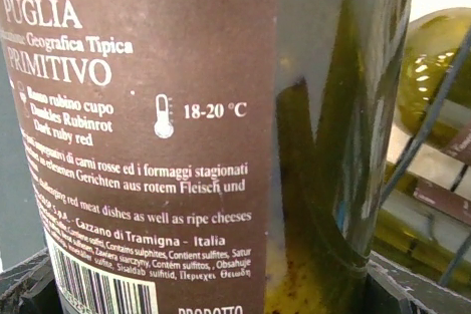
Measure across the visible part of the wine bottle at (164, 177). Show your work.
True span ≈ 6.0 cm
Edge pixels: (32, 177), (382, 177)
Span in the image = 382 − 32 = 350 px
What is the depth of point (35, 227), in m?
0.386
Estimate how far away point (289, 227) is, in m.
0.067
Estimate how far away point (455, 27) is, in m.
0.217
